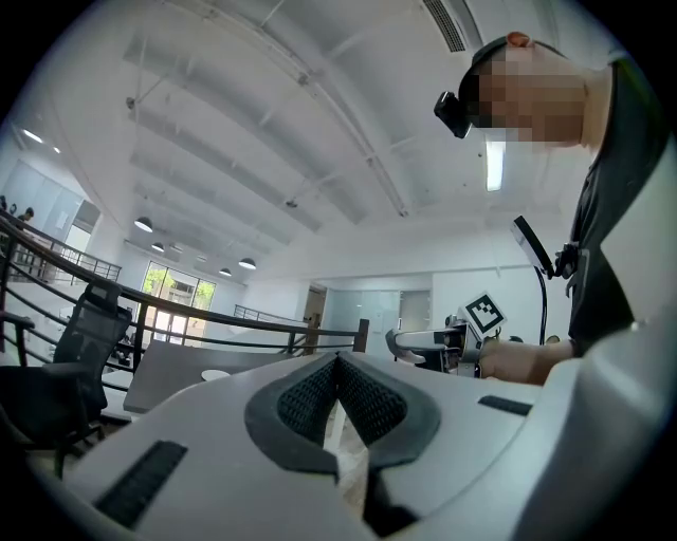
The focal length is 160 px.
What is the distance between the camera and the plate at column 215, row 374? Report lengths in m.

0.66

The point at column 336, row 315 is it farther from camera than the point at column 214, row 152? (yes/no)

yes

Is the point at column 279, row 310 nearer to the camera than the point at column 437, row 300, or the other way round?

point at column 437, row 300

Please compute the straight-line distance between the point at column 271, row 287 and the plate at column 215, row 374. Report lengths in m.

5.64

How far into the scene is the point at column 382, row 226, counting from the camera? Report lengths in m.

3.57

